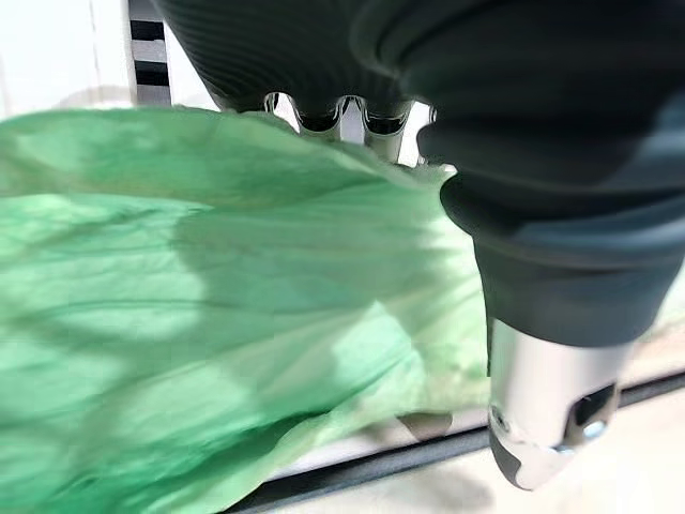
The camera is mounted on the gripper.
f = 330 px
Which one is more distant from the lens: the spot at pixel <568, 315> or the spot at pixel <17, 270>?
the spot at pixel <17, 270>
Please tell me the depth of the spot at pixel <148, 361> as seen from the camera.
9.6 cm
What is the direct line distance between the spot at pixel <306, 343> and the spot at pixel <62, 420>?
6.7 cm
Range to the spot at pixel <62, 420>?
8.9 cm
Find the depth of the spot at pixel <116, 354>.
9.5 cm
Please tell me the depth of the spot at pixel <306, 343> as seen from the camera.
10.2 cm
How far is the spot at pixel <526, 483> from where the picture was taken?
8.6 cm
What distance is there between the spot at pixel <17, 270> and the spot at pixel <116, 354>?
3.8 cm
